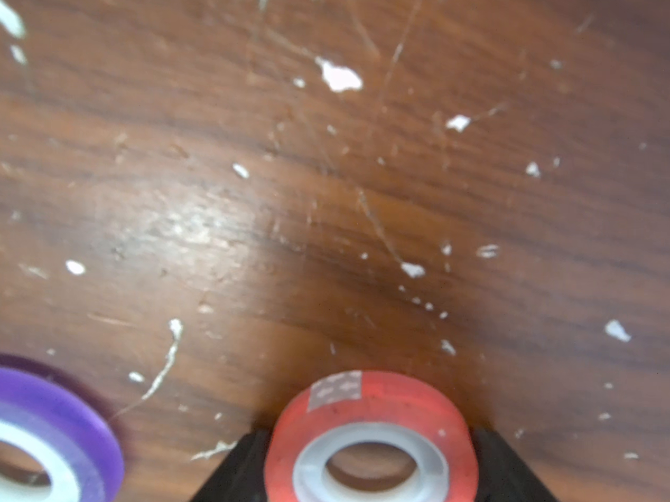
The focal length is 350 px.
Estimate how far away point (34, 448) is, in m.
0.090
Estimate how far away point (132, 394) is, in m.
0.093
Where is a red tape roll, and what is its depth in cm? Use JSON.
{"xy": [355, 407], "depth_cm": 8.3}
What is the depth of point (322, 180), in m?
0.074
